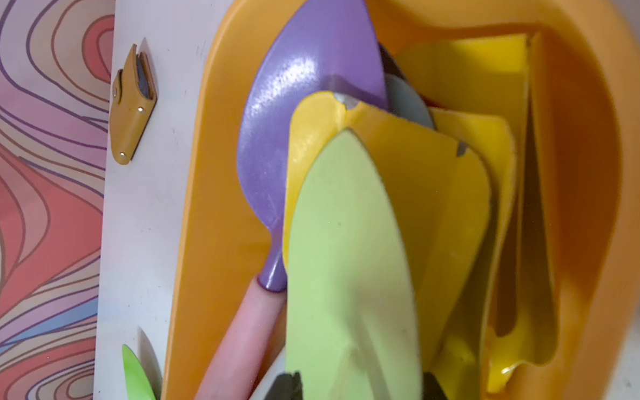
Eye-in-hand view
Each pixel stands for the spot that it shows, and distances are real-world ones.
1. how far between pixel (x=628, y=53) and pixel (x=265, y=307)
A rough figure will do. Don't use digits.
Six inches
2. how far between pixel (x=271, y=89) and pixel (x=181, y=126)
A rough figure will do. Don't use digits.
Ten inches
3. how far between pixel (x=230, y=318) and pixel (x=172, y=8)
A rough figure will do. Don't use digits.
Twelve inches
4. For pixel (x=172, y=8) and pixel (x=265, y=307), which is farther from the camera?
Pixel (x=172, y=8)
